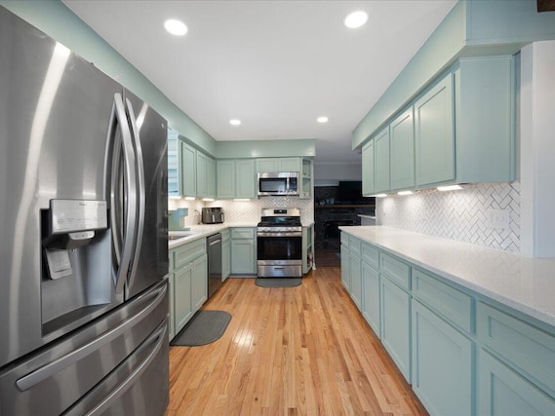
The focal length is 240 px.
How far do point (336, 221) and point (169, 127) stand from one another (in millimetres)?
5849

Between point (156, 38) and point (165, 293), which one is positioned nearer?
point (165, 293)

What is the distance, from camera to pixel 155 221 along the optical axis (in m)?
1.28

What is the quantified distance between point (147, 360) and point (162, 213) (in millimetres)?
723

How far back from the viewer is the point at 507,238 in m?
1.52

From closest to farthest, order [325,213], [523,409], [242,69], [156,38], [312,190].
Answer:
[523,409]
[156,38]
[242,69]
[312,190]
[325,213]

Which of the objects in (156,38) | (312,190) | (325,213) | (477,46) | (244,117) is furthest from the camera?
(325,213)

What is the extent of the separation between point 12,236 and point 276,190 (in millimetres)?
3885

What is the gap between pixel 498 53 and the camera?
146 cm

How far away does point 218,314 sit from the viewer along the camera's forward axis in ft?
9.24

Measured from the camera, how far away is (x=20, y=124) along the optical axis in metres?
0.67

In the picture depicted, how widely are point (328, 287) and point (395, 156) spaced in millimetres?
2146

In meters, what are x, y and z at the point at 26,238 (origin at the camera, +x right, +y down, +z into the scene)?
(-0.68, 0.08, 0.68)

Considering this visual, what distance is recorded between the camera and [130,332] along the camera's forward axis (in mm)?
1034

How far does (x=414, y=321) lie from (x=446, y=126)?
131 cm

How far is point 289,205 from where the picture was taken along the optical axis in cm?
484

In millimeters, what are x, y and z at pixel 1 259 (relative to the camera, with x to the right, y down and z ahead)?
(-692, 130, 626)

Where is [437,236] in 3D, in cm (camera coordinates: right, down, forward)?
(149, 26, 225)

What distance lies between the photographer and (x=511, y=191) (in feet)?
4.98

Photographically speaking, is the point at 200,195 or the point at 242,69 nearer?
the point at 242,69

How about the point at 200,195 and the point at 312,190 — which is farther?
the point at 312,190

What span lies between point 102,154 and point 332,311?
2.71 meters

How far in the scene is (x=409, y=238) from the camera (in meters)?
2.25
